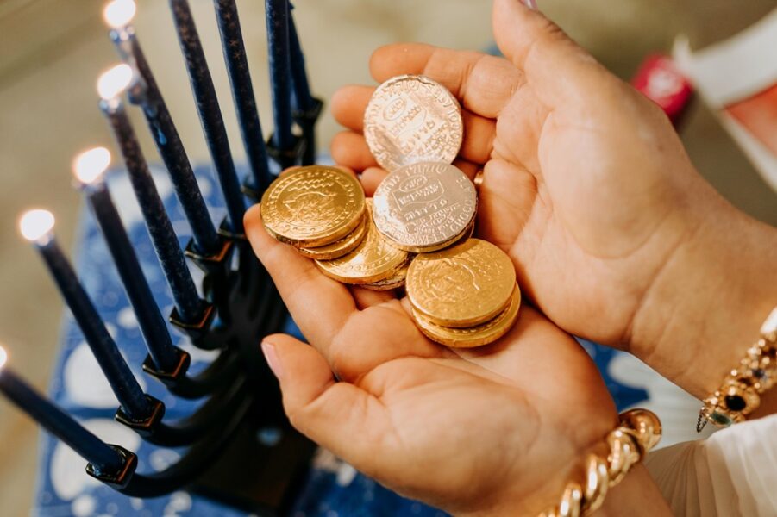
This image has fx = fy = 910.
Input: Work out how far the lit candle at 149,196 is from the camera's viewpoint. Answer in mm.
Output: The lit candle at 149,196 sits about 376 millimeters away.
